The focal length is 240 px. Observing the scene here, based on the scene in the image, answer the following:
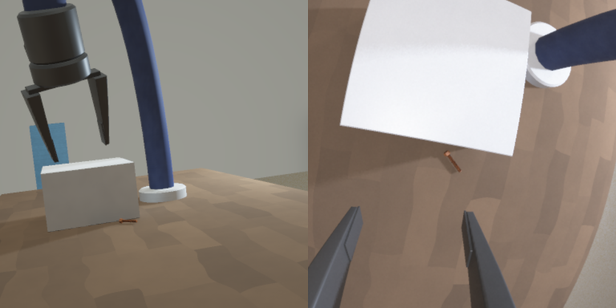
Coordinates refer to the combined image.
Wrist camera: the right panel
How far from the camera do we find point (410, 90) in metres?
0.16

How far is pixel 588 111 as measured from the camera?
33.9cm

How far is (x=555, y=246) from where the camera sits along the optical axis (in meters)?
0.35

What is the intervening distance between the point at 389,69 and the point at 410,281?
25.6 cm

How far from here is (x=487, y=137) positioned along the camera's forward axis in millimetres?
186

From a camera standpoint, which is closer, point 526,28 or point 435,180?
point 526,28

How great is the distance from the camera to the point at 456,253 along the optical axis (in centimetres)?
28.9

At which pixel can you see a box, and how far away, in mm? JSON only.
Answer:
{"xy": [439, 66], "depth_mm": 166}

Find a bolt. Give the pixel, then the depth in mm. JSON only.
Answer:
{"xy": [452, 160], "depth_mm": 266}

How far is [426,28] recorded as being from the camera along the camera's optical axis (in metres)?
0.16

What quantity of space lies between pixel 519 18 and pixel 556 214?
27.9 cm

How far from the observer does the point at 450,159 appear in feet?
0.87

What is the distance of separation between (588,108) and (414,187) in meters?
0.29

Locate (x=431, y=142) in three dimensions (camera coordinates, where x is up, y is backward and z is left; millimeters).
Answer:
(13, -260, 33)

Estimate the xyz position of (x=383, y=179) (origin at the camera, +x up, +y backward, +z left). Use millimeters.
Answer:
(-27, -246, 86)

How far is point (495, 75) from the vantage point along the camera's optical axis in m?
0.18

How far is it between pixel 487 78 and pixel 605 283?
2.44 meters
